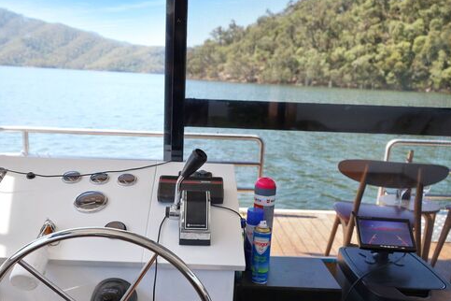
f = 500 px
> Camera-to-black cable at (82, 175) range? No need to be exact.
~1.6 m
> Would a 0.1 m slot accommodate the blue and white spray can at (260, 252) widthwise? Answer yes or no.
yes
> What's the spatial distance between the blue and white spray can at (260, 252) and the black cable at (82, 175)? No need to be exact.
~0.6 m
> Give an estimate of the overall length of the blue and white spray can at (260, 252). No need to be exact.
~0.2 m
